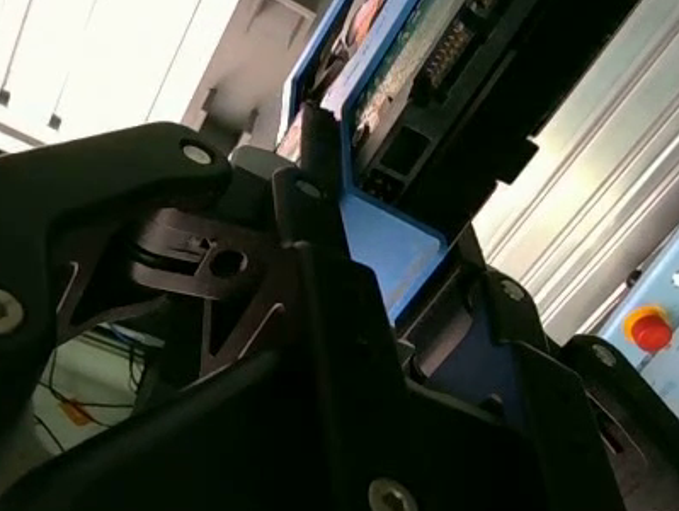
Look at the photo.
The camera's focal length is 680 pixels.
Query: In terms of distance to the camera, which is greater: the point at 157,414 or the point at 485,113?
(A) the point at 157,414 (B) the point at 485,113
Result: (B)
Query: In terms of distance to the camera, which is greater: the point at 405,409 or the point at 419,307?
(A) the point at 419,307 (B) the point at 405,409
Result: (A)
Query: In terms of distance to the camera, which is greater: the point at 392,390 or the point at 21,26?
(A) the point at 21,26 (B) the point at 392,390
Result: (A)
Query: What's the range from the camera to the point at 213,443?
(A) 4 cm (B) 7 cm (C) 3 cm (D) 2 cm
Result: (B)
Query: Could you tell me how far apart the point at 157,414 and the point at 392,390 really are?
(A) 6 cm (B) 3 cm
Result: (B)
